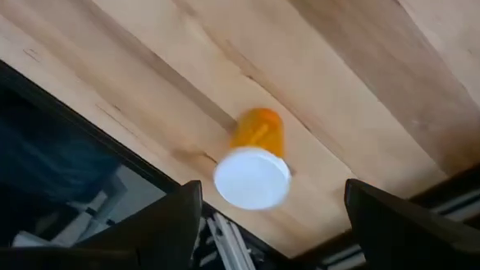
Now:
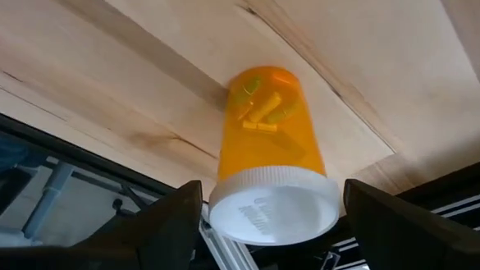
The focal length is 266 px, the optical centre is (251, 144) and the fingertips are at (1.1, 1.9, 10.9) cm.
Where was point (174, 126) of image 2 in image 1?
[202, 146]
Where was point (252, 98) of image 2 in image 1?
[251, 127]
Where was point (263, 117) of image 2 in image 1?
[257, 140]
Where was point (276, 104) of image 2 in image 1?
[265, 131]
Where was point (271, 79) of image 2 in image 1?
[261, 115]
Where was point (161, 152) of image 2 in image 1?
[193, 165]
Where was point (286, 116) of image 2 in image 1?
[270, 138]
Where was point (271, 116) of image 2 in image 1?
[261, 139]
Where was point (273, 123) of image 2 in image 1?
[262, 144]
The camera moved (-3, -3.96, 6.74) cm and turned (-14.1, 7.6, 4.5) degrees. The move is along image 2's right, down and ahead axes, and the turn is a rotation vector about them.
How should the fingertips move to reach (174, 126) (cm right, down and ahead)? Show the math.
In image 1: (202, 146)
Lens distortion: small
With the camera's turn undone = (202, 146) rotated by (14.1, -7.6, -4.5) degrees = (160, 84)
Shift in y = 84 - 126 = -42 px
Pixels from centre = 84 - 144 = -60 px
Depth = (focal length * move down - pixels from centre * move ahead) / shift = (266 * (-3.96) - (-60) * 6.74) / (-42) = (-1053.36 - (-404.4)) / (-42) = -648.96 / (-42) = 15.5 cm
Right of the camera = (x - centre x) * depth / focal length = (174 - 251) * 15.5 / 266 = -4.5 cm
Down from the camera = (y - centre y) * depth / focal length = (126 - 144) * 15.5 / 266 = -1.0 cm
Offset = (right, down, depth) - fingertips = (-4.5, -1.0, 15.5) - (1.1, 1.9, 10.9) = (-5.6, -2.9, 4.6) cm
Would closing now pinch that exact spot? no
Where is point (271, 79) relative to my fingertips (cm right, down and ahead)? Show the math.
In image 1: (261, 115)
Lens distortion: small
With the camera's turn undone = (261, 115) rotated by (14.1, -7.6, -4.5) degrees = (220, 46)
Shift in x = 220 - 271 = -51 px
Pixels from centre = 220 - 251 = -31 px
Depth = (focal length * move right - pixels from centre * move ahead) / shift = (266 * (-3) - (-31) * 6.74) / (-51) = (-798 - (-208.94)) / (-51) = -589.06 / (-51) = 11.6 cm
Right of the camera = (x - centre x) * depth / focal length = (271 - 251) * 11.6 / 266 = 0.9 cm
Down from the camera = (y - centre y) * depth / focal length = (79 - 144) * 11.6 / 266 = -2.8 cm
Offset = (right, down, depth) - fingertips = (0.9, -2.8, 11.6) - (1.1, 1.9, 10.9) = (-0.2, -4.7, 0.7) cm
Would closing now pinch that exact spot? no
